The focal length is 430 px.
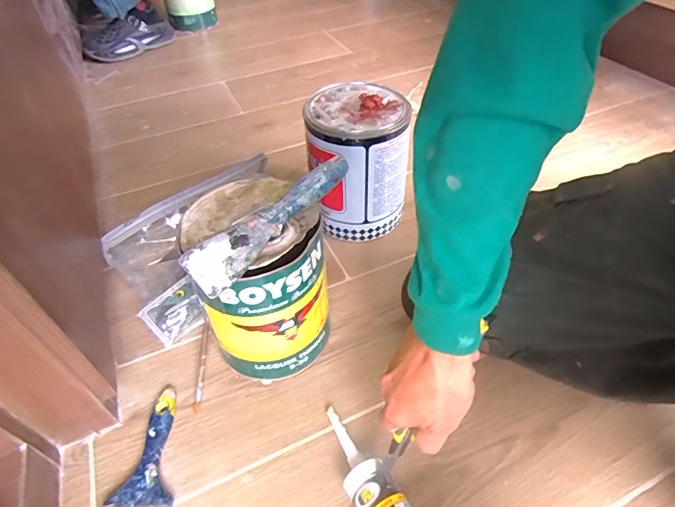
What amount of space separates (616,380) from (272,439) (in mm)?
409

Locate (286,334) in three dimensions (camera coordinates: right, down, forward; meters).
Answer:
(-0.059, 0.094, 0.499)

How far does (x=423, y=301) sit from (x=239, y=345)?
267 millimetres

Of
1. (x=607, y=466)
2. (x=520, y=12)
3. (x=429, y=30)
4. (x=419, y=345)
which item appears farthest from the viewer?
(x=429, y=30)

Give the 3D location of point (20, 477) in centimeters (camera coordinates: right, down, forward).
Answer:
(-31.1, 22.0, 41.8)

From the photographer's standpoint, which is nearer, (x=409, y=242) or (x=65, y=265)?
(x=65, y=265)

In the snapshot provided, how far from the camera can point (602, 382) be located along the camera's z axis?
50.4cm

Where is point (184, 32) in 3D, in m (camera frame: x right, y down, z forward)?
(-0.523, -0.756, 1.462)

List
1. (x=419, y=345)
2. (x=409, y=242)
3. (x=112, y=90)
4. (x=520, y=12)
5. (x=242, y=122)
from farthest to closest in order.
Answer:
(x=112, y=90) → (x=242, y=122) → (x=409, y=242) → (x=419, y=345) → (x=520, y=12)

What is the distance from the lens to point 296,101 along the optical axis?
3.626 feet

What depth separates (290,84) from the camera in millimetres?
1180

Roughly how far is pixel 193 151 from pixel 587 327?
0.83 meters

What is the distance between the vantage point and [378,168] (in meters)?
0.63

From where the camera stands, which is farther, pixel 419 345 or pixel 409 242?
pixel 409 242

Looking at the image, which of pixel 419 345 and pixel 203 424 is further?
pixel 203 424

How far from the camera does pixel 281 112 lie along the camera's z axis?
1.07 metres

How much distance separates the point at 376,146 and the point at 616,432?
46.4 cm

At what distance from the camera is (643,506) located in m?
0.45

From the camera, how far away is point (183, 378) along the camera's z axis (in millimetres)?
570

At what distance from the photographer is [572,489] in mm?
462

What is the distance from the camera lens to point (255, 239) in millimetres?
435

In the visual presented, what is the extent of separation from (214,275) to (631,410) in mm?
517

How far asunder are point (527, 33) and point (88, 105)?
119.0 cm
